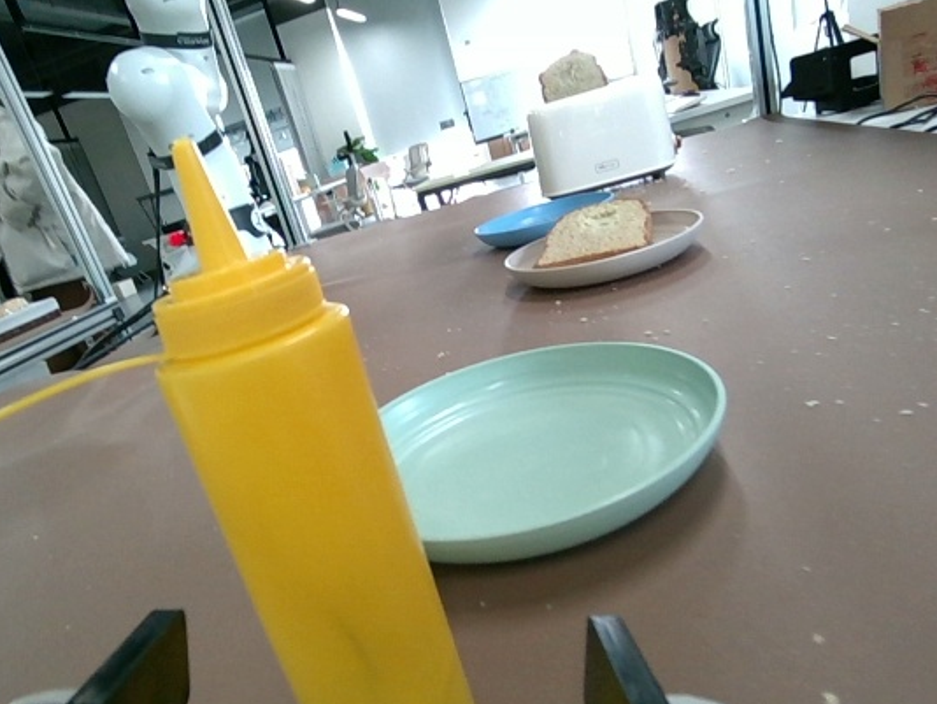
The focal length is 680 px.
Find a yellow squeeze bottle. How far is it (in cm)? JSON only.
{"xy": [264, 378], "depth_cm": 14.2}
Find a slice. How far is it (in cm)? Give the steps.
Location: (599, 230)
Opposite edges: (545, 243), (649, 219)
Span in pixels = √((649 - 545)² + (243 - 219)²) = 107 px
True span ≈ 10.8 cm
Depth = focal length · true span / span in pixels = 680 · 10.8 / 107 = 68.6 cm
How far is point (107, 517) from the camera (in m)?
0.441
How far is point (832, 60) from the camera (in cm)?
131.3
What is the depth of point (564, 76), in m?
1.166
